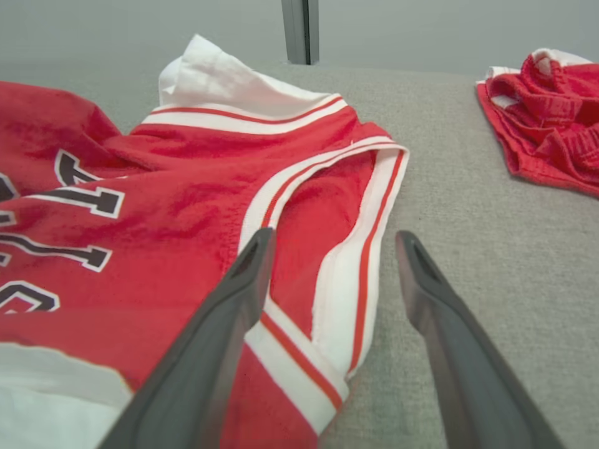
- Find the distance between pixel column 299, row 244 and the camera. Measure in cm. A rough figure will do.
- Roughly 15 cm.
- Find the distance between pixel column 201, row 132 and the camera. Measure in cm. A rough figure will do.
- Roughly 19 cm.
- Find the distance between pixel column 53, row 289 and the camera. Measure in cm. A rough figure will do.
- Roughly 15 cm.
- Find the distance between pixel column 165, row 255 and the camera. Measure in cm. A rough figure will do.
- Roughly 16 cm.
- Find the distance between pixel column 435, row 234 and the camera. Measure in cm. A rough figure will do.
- Roughly 16 cm.
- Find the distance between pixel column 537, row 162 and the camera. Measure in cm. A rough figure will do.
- Roughly 17 cm.
